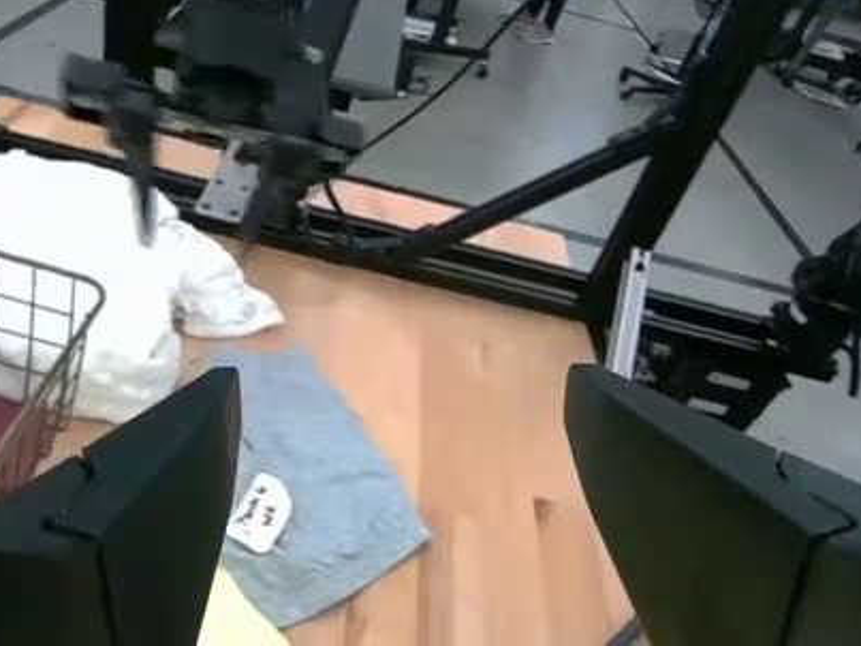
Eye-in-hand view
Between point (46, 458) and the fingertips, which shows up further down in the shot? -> point (46, 458)
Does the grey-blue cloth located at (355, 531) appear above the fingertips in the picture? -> no
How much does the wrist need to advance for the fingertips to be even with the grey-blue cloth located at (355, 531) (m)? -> 0.293 m
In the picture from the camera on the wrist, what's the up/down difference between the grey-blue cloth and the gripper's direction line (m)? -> 0.281 m down
